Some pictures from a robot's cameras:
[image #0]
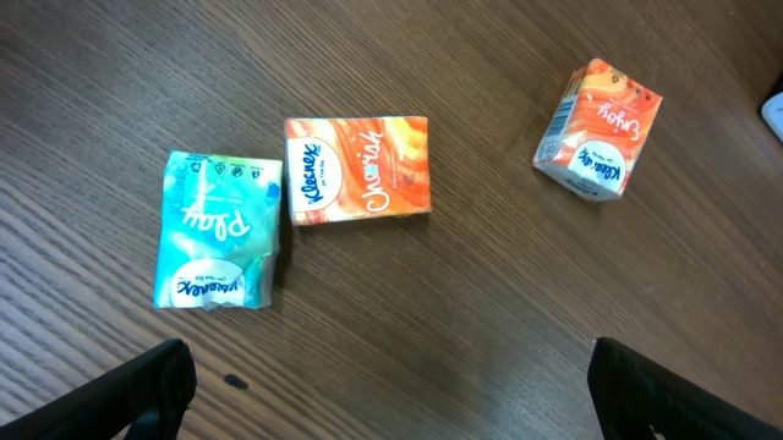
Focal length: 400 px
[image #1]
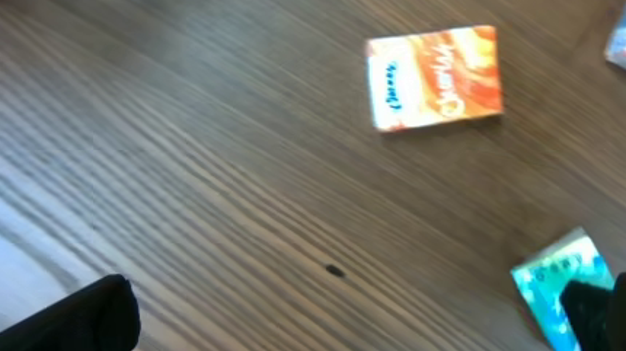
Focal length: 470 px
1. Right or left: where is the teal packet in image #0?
left
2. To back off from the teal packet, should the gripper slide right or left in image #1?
left
